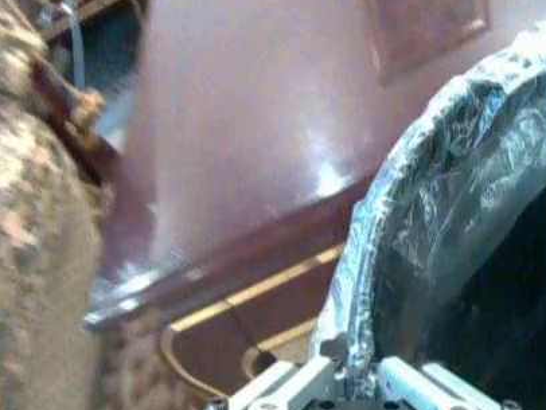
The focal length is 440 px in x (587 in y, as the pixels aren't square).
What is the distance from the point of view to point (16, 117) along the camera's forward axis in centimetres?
106.6

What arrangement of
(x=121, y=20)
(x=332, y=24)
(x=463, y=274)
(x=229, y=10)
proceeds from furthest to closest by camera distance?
(x=121, y=20) > (x=229, y=10) > (x=332, y=24) > (x=463, y=274)

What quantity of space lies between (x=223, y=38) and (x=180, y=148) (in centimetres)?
19.1

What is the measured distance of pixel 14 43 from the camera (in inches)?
43.84

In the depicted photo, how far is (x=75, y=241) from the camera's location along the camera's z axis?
1160 mm

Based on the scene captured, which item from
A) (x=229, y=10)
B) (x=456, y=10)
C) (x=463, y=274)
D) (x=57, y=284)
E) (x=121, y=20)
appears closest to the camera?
(x=463, y=274)

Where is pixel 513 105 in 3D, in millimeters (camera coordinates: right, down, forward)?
(109, -34, 186)

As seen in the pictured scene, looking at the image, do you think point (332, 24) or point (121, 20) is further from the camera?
point (121, 20)

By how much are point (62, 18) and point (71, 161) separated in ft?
2.461

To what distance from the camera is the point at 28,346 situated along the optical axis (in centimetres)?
88.6

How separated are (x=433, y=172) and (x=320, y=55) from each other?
408 millimetres

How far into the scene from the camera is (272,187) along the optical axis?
1.587 feet

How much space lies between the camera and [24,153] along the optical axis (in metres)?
0.992

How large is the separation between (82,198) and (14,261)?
352mm

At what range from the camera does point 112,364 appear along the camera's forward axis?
1.220 meters

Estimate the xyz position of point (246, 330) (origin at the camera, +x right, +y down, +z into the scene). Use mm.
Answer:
(-34, 129, 610)

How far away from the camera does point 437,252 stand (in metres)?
0.204

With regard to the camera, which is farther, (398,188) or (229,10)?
(229,10)

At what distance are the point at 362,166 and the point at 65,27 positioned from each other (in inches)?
63.44

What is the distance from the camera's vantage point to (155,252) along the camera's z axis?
512 millimetres

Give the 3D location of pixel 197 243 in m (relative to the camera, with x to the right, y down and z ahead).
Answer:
(-0.081, 0.031, 0.490)

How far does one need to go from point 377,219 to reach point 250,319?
1.418ft
